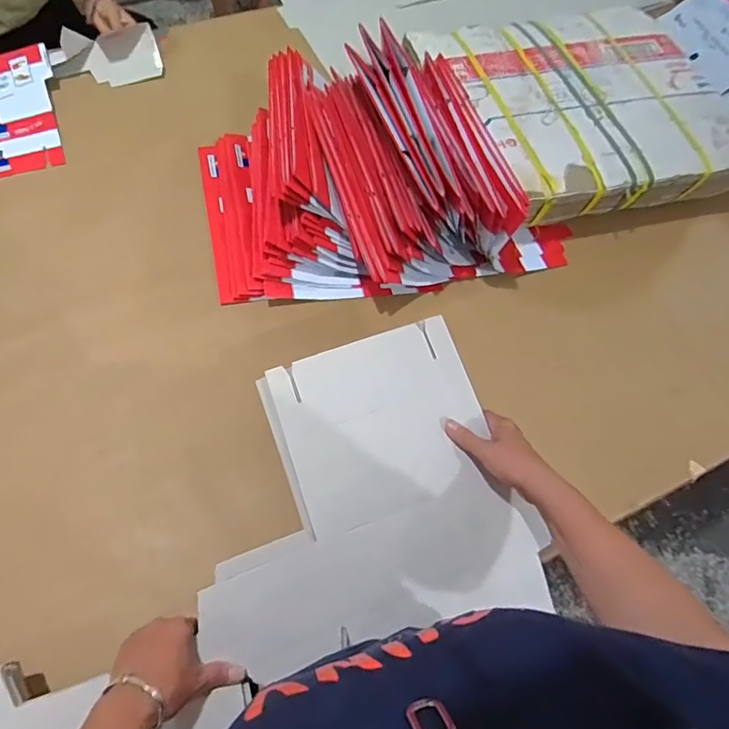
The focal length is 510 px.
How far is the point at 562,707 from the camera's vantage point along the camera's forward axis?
9.37 inches

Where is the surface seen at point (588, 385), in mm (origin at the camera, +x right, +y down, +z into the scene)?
(505, 40, 1248)

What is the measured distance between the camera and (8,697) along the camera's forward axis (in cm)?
47.9

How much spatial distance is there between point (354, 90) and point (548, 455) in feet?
3.18

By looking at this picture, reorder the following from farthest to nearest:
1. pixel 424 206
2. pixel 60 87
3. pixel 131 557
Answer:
1. pixel 60 87
2. pixel 424 206
3. pixel 131 557

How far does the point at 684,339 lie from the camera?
116.3 centimetres

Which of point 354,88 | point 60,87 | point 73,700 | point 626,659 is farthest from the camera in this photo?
point 60,87

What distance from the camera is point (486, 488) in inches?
24.71

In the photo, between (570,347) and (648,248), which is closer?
(648,248)

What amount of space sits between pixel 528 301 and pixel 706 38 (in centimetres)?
64.8

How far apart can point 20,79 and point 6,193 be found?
11.47 inches

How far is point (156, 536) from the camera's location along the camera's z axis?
25.03 inches

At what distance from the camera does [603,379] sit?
125.1 cm

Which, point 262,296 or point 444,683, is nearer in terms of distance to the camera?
point 444,683

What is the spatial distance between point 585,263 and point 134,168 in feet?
2.93

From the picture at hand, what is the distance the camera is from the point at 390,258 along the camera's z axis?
29.28 inches

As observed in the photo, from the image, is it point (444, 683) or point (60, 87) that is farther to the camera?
point (60, 87)

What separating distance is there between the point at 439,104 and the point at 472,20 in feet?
2.33

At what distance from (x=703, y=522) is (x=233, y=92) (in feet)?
5.52

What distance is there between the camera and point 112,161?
876mm

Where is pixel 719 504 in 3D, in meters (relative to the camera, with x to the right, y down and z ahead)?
(0.997, 0.388, 1.632)

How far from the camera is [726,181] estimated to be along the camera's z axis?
890 millimetres

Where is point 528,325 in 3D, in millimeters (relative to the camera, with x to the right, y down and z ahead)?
(369, -99, 1220)
